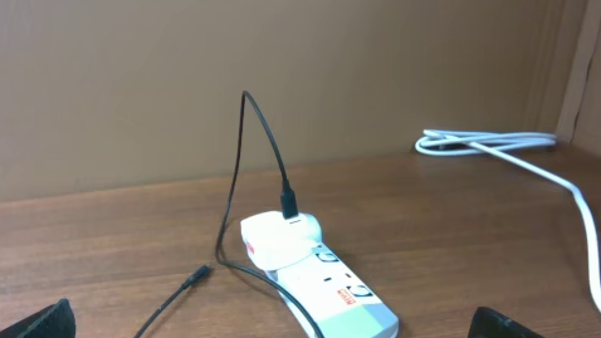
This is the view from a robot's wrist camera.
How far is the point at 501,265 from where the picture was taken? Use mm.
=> 399
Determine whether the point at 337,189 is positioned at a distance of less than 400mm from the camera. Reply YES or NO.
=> NO
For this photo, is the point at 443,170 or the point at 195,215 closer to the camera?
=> point at 195,215
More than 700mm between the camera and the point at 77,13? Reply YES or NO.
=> NO
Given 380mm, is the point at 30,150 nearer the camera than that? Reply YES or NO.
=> NO
